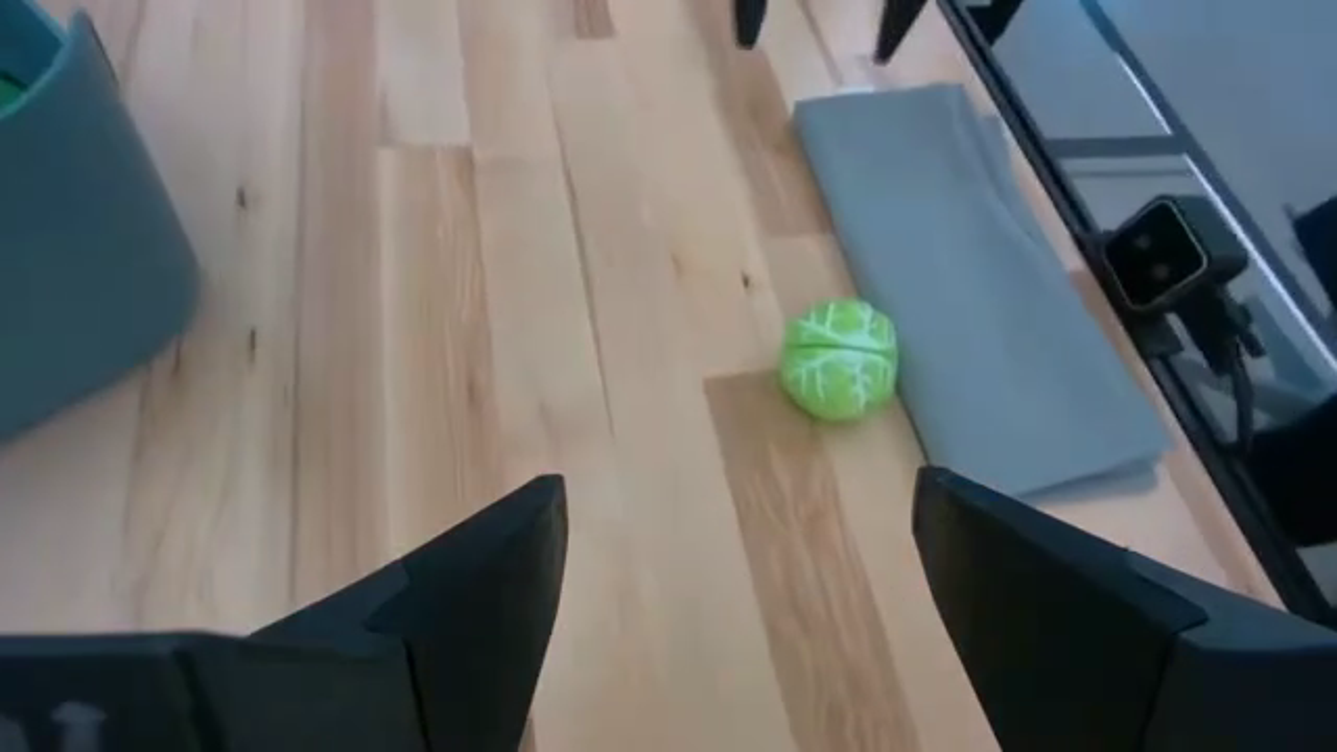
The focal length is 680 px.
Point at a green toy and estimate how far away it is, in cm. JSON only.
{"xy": [842, 356], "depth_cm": 27.2}
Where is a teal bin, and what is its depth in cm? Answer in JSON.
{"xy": [99, 278], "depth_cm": 21.7}
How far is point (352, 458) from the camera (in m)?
0.259
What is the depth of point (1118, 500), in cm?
30.5
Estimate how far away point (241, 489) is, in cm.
24.6
